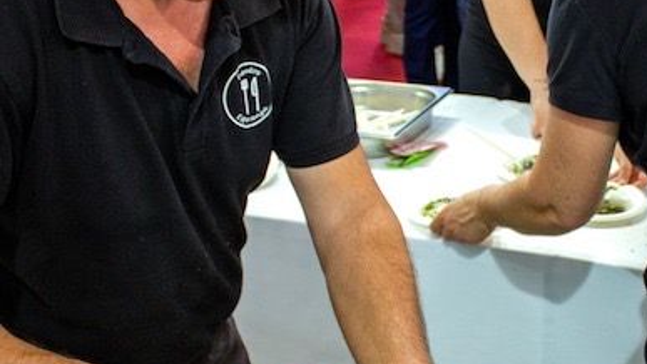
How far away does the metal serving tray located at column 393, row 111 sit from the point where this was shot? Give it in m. Roughly 2.88 m.
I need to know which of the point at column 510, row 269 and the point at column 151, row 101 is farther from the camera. The point at column 510, row 269 sits farther back.
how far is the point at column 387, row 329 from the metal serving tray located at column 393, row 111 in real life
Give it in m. Best guess: 1.16 m.
